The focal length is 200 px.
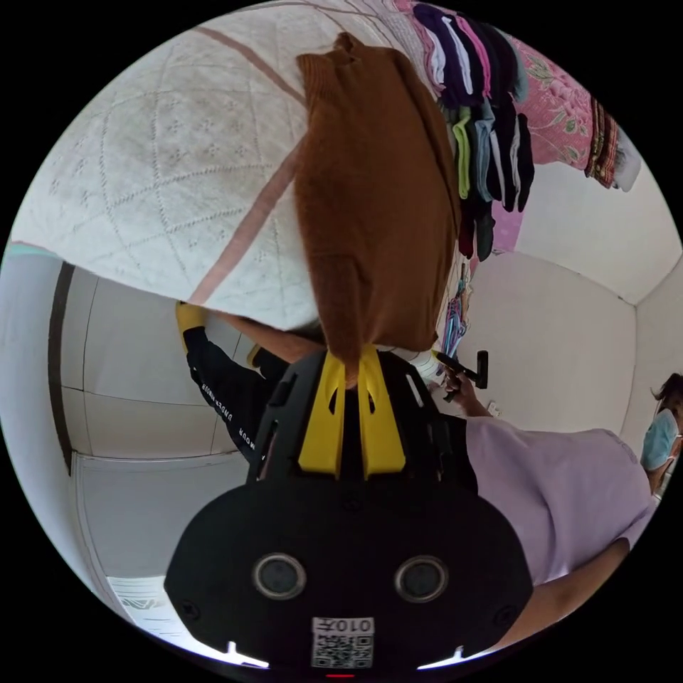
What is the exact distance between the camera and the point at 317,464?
6.2cm

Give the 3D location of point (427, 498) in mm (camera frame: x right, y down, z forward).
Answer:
(24, 44, 46)

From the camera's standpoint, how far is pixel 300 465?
6.1 cm

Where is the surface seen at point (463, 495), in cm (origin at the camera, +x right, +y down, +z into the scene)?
(3.6, 4.5, 4.5)

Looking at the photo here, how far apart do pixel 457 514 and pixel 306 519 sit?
0.140 feet

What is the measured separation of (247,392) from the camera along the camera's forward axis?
1.698 feet

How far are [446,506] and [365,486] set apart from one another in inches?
1.00

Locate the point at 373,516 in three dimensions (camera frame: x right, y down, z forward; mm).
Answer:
(7, 45, 42)

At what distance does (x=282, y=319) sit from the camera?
209mm

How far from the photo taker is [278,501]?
4.5 centimetres

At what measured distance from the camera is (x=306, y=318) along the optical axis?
22.2 cm

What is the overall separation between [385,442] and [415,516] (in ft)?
0.098

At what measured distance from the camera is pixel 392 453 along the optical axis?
6.5cm

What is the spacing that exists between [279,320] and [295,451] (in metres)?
0.167

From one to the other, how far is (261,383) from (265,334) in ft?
1.281

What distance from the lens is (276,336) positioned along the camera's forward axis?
214mm

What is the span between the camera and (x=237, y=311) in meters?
0.172

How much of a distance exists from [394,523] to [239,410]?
0.537 meters
